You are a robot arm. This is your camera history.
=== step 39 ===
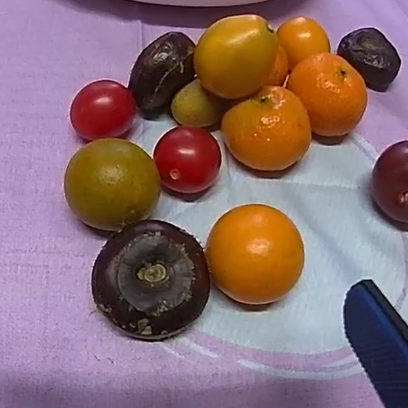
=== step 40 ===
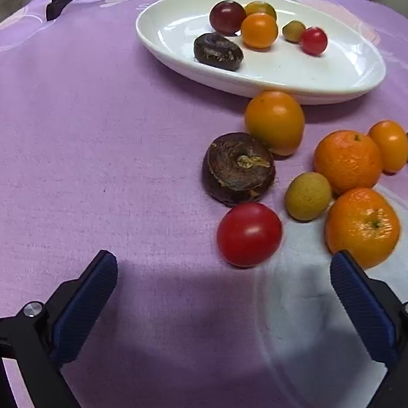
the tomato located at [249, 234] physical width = 32 mm
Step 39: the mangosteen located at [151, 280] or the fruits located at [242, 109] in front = the mangosteen
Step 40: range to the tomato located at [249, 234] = 116 mm
